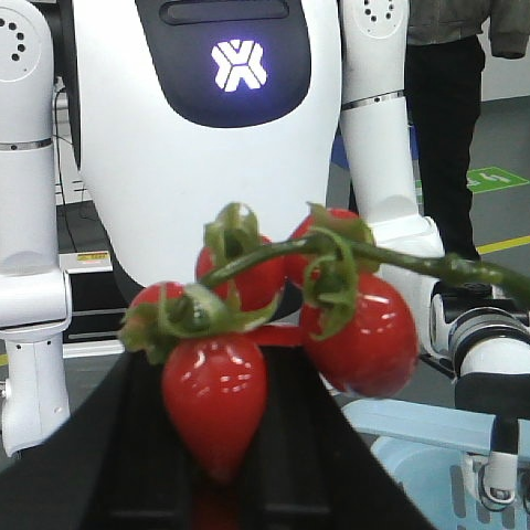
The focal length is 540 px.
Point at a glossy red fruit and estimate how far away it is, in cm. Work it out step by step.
Location: (368, 359)
Endpoints: (317, 367), (411, 315)
Size in pixels = sqrt((411 - 317)**2 + (367 - 315)**2) = 107 px
Physical size ~ 1.9 cm
Distance from the camera = focal length * physical size / size in pixels = 540 * 1.9 / 107 = 9.6 cm
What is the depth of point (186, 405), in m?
0.086
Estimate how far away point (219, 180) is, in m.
0.570
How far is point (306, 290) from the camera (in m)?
0.097
